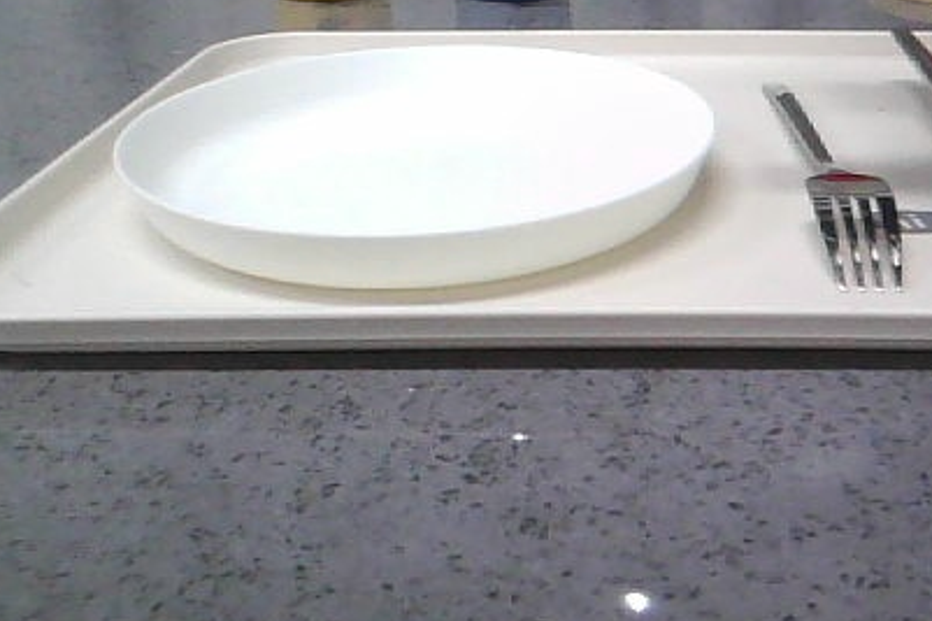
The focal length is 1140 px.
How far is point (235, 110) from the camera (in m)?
0.41
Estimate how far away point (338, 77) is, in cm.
43.2
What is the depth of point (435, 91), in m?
0.45
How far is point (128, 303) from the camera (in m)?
0.30
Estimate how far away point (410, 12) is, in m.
0.79
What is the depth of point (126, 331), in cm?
26.3
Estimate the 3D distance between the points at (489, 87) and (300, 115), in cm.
7.2
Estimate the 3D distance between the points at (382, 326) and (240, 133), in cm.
17.2
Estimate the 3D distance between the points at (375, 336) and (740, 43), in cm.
28.5
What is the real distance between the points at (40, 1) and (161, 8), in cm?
9.3
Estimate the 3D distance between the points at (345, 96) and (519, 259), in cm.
17.1
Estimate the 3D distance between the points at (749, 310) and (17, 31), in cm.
71.8
